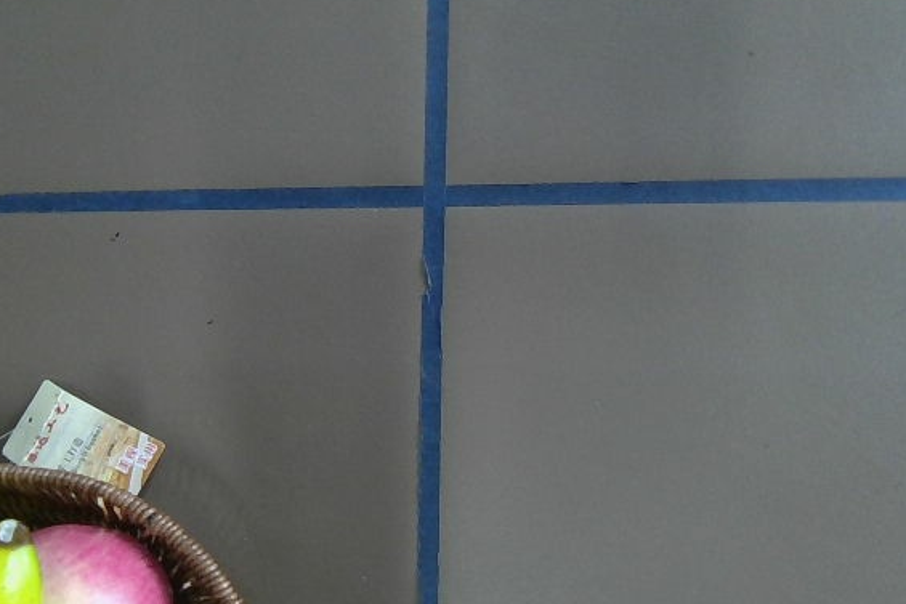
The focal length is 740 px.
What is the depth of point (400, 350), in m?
0.351
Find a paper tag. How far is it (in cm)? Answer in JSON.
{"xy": [63, 433], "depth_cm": 36.5}
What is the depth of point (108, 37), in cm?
36.9
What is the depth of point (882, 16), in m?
0.320
